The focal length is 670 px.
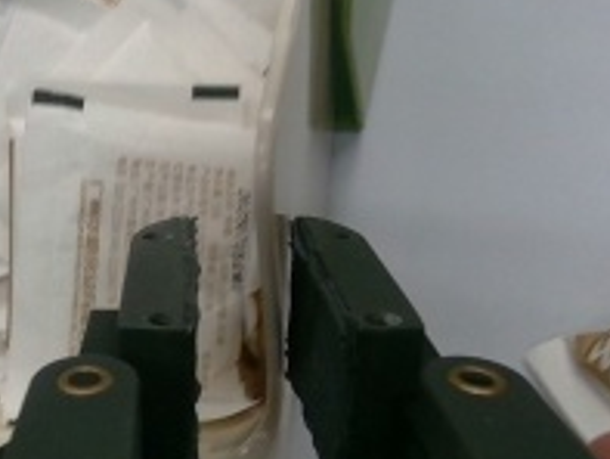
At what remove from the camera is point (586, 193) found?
210 millimetres

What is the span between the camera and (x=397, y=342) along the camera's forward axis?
3.01 inches

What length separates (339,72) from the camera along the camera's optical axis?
18.4 centimetres

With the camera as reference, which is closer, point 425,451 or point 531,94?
point 425,451

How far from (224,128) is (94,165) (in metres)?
0.027

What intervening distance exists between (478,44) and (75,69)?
0.520ft

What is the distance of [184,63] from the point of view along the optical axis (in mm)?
143

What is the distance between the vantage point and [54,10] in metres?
0.140

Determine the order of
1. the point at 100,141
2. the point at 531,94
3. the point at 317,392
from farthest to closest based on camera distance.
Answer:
the point at 531,94 > the point at 100,141 > the point at 317,392

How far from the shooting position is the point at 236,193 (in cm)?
13.4

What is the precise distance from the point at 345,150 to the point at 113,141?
110 millimetres

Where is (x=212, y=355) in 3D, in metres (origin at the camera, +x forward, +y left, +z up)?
(0.127, 0.018, -0.024)

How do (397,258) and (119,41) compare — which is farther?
(397,258)

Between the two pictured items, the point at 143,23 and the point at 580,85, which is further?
the point at 580,85

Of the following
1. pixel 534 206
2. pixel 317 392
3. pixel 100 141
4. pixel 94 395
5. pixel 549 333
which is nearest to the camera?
pixel 94 395

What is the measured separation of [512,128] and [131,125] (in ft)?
0.453

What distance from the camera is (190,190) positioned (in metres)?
0.131

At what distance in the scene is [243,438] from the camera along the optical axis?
9.8 centimetres

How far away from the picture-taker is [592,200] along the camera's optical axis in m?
0.208

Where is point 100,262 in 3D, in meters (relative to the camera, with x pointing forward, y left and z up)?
(0.126, 0.039, -0.006)

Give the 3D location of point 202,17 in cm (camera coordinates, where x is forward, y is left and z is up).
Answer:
(14.9, 2.3, 4.7)

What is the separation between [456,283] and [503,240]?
20mm

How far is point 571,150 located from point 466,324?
0.228 ft
